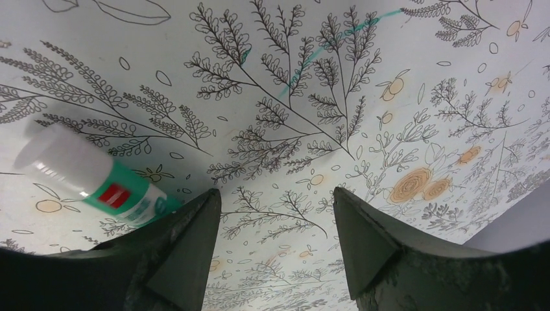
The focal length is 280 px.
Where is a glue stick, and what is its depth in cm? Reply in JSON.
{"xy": [59, 159], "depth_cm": 9.5}
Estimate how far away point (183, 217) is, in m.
0.099
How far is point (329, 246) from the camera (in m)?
0.242
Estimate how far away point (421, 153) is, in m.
0.200
